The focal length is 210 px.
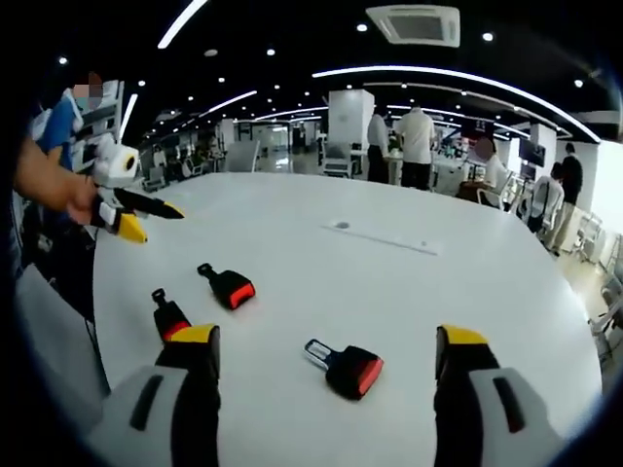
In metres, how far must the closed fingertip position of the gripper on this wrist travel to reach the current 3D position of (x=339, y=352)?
0.11

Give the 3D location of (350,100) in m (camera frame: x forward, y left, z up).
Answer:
(3.914, -0.727, 3.173)

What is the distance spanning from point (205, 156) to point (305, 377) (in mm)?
6045

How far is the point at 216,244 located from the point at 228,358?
0.32 meters

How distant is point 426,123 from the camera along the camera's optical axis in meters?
1.96

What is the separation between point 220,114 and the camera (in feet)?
16.53

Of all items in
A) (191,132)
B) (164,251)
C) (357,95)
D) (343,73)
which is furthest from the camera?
(191,132)

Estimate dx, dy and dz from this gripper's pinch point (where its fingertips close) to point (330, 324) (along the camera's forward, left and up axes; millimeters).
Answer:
(134, -11, -53)

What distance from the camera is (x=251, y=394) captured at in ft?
0.54

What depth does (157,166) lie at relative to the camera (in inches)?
150.15

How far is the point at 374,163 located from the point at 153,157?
5441mm

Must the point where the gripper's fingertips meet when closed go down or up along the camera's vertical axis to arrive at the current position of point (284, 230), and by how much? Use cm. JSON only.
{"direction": "up", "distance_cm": 8.4}

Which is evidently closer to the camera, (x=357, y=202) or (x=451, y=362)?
(x=451, y=362)

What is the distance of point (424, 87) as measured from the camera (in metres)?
3.22

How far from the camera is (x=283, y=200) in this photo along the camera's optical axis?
29.79 inches

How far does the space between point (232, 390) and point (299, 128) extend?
619.4 centimetres

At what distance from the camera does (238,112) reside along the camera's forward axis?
5.30 meters

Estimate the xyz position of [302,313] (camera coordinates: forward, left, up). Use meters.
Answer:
(0.279, 0.024, -0.106)

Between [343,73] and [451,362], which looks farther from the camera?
[343,73]

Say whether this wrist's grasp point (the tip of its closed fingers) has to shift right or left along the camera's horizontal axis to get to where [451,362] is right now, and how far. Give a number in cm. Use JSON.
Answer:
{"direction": "right", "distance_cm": 5.4}

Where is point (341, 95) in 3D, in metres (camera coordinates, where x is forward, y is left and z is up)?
(3.958, -0.514, 3.353)

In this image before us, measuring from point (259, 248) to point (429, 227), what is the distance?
18.32 inches

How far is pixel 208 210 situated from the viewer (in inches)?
27.35

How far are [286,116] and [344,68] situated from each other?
276.1cm

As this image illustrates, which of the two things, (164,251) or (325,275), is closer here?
(325,275)

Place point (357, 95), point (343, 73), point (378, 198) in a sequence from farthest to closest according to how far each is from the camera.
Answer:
point (357, 95) → point (343, 73) → point (378, 198)

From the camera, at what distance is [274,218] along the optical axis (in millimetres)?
596
